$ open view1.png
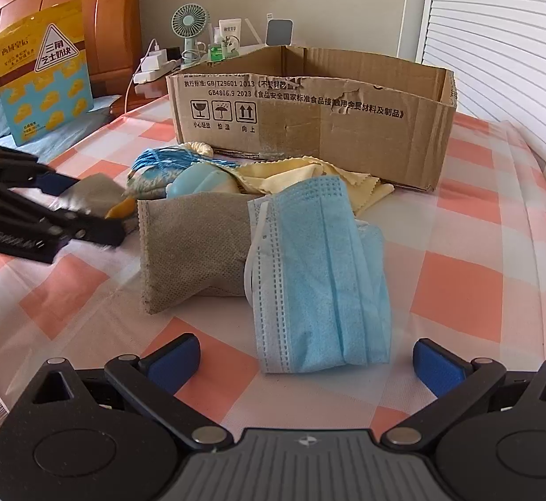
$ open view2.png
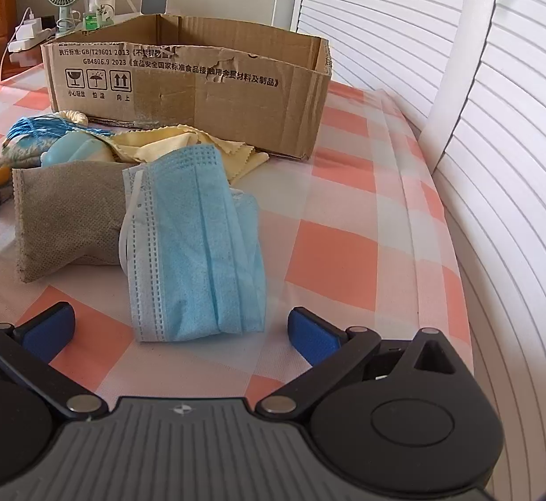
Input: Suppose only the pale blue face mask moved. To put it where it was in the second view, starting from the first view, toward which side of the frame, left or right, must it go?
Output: Left
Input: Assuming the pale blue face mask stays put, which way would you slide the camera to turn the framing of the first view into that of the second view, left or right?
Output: Right
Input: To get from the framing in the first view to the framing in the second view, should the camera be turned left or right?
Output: Right
